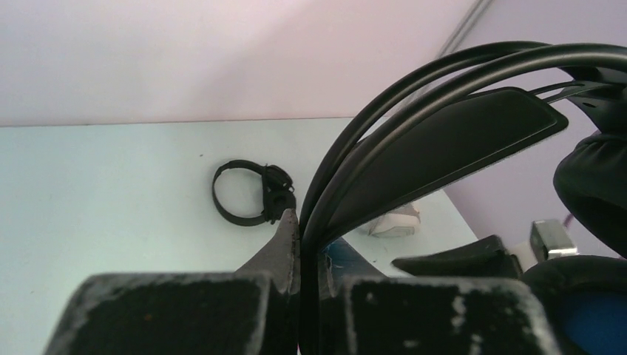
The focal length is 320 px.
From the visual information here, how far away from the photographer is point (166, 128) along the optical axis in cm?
73.1

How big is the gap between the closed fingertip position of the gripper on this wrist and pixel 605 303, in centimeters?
15.3

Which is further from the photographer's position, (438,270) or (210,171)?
(210,171)

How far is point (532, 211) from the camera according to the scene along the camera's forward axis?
0.801 m

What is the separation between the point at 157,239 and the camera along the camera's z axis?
1.876 ft

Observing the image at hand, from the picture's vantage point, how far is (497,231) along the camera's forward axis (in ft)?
2.892

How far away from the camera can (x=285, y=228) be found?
0.375ft

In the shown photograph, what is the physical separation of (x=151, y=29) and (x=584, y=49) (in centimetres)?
64.6

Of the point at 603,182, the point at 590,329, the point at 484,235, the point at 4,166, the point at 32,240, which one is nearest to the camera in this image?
the point at 603,182

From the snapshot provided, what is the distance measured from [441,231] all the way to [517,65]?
83.1cm

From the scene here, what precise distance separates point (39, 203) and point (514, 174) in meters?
1.035

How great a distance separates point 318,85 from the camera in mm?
849

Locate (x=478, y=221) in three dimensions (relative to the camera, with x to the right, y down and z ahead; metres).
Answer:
(0.475, 0.127, 0.925)

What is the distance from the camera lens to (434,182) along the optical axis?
8.9cm

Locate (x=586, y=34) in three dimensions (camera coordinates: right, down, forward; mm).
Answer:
(577, -306, 672)

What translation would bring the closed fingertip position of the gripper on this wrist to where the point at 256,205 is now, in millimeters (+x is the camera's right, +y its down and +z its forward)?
(-126, 41, 545)

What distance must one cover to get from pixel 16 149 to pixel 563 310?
2.633 feet

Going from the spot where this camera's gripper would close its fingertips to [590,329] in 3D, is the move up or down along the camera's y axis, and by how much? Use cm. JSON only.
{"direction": "down", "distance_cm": 5.6}

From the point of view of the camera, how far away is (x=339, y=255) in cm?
9.1

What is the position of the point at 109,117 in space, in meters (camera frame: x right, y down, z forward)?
(-0.439, -0.130, 0.672)

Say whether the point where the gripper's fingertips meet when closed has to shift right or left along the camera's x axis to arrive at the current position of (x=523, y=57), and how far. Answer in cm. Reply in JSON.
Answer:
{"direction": "right", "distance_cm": 6.1}

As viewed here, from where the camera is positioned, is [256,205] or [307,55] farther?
[307,55]

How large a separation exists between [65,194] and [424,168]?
26.38 inches

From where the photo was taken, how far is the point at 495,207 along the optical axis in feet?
2.887

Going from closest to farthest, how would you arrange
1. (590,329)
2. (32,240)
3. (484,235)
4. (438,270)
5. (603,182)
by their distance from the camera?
(603,182) → (590,329) → (438,270) → (32,240) → (484,235)

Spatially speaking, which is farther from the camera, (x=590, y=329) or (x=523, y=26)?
(x=523, y=26)

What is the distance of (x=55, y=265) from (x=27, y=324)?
0.281ft
